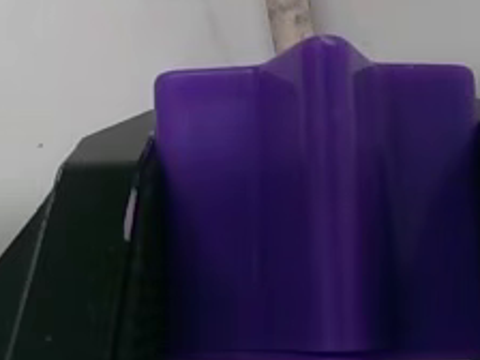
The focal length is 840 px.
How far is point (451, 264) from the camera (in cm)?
7.8
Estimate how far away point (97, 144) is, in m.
0.08
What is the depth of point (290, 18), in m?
0.10
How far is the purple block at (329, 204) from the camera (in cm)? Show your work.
Real size ≈ 2.9 cm
Opposite edges: (167, 214), (473, 196)
Apparent size = √((473 − 167)² + (214 − 196)²) = 307 px
Depth = focal length × real size ÷ apparent size = 840 × 2.9 ÷ 307 = 7.9 cm
